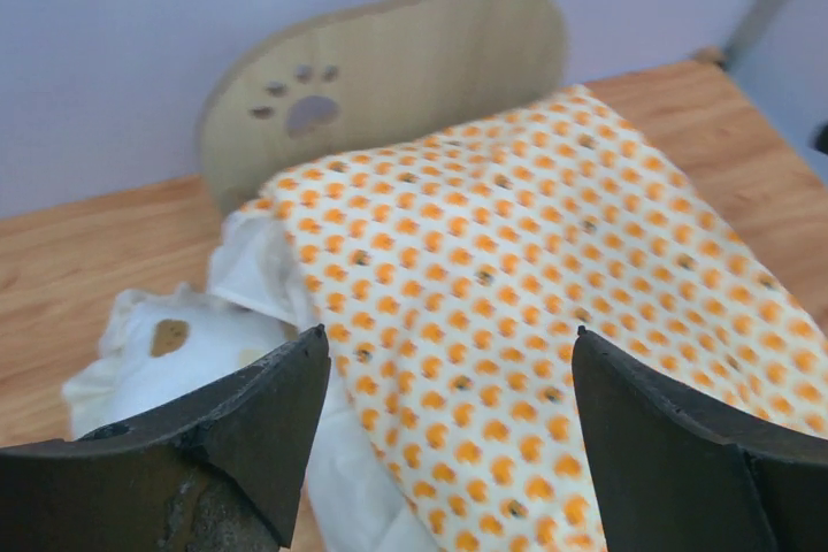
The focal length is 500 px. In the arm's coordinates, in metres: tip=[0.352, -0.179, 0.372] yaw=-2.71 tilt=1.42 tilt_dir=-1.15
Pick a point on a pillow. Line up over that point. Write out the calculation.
Pillow: pixel (179, 339)
Spot straight below the gripper: (425, 462)
Gap right in the picture ≈ -0.218 m
Gap up in the picture ≈ 0.113 m
Picture right, in the arm's axes = (cos(yaw), sin(yaw)) = (cos(-2.71), sin(-2.71)) = (-0.908, -0.418)
Picture up, in the arm's axes = (-sin(yaw), cos(yaw)) = (0.418, -0.908)
Move = gap right × picture right + gap up × picture up = -0.218 × (-0.908, -0.418) + 0.113 × (0.418, -0.908) = (0.245, -0.011) m
Goal = tip + move = (0.352, -0.179) + (0.245, -0.011) = (0.597, -0.190) m
Length of the move = √(0.245² + (-0.011)²) = 0.245 m
Lined up before moving (within 0.02 m)? 0.245 ≥ 0.02, so no
